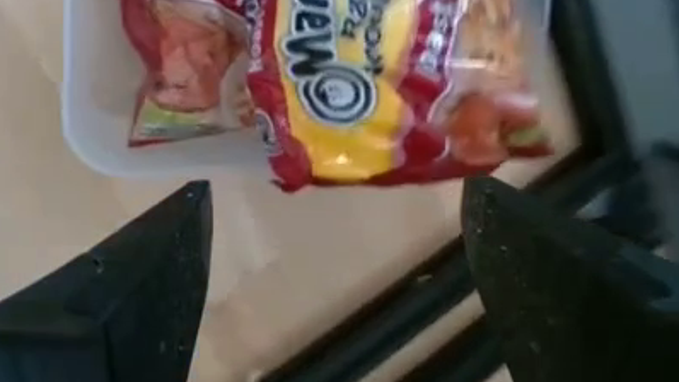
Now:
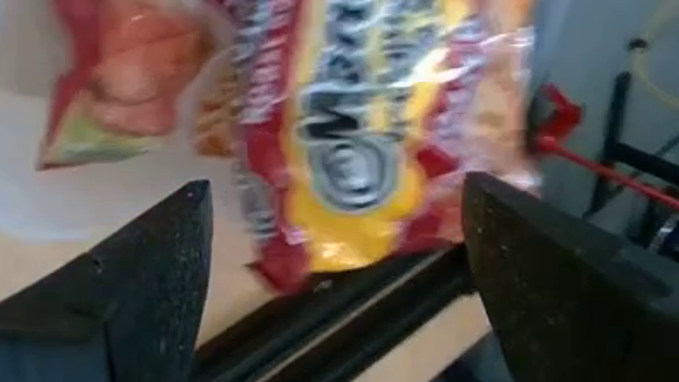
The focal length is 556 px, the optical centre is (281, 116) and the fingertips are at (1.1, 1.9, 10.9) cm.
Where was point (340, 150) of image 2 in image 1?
[326, 81]
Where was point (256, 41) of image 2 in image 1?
[253, 21]
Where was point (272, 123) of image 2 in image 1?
[266, 70]
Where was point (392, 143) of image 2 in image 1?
[372, 74]
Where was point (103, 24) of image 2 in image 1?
[159, 40]
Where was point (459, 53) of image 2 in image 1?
[426, 2]
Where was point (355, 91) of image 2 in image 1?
[322, 33]
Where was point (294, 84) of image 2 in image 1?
[276, 39]
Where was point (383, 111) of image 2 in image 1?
[357, 51]
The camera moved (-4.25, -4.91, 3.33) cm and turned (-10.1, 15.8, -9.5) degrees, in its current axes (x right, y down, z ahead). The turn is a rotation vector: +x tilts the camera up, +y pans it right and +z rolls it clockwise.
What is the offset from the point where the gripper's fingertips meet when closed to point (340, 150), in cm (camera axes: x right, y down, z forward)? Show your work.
Match in image 1: (326, 81)
Lens distortion: small
Corrected for the turn = (326, 81) rotated by (10.1, -15.8, 9.5) degrees = (185, -26)
Shift in y = -26 - 150 = -176 px
Pixels from centre = -26 - 116 = -142 px
Depth = (focal length × move down - pixels from centre × move ahead) / shift = (556 × (-4.91) - (-142) × 3.33) / (-176) = (-2729.96 - (-472.86)) / (-176) = -2257.1 / (-176) = 12.8 cm
Right of the camera = (x - centre x) × depth / focal length = (340 - 281) × 12.8 / 556 = 1.4 cm
Down from the camera = (y - centre y) × depth / focal length = (150 - 116) × 12.8 / 556 = 0.8 cm
From the fingertips = (right, down, depth) - fingertips = (1.4, 0.8, 12.8) - (1.1, 1.9, 10.9) = (0.3, -1.1, 1.9) cm
Is that point where the fingertips would close? no
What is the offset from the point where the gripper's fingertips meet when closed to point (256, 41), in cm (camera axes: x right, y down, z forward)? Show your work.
Match in image 1: (253, 21)
Lens distortion: small
Corrected for the turn = (253, 21) rotated by (10.1, -15.8, 9.5) degrees = (115, -109)
Shift in y = -109 - 41 = -150 px
Pixels from centre = -109 - 116 = -225 px
Depth = (focal length × move down - pixels from centre × move ahead) / shift = (556 × (-4.91) - (-225) × 3.33) / (-150) = (-2729.96 - (-749.25)) / (-150) = -1980.71 / (-150) = 13.2 cm
Right of the camera = (x - centre x) × depth / focal length = (256 - 281) × 13.2 / 556 = -0.6 cm
Down from the camera = (y - centre y) × depth / focal length = (41 - 116) × 13.2 / 556 = -1.8 cm
From the fingertips = (right, down, depth) - fingertips = (-0.6, -1.8, 13.2) - (1.1, 1.9, 10.9) = (-1.7, -3.7, 2.3) cm
Is that point where the fingertips would close? no
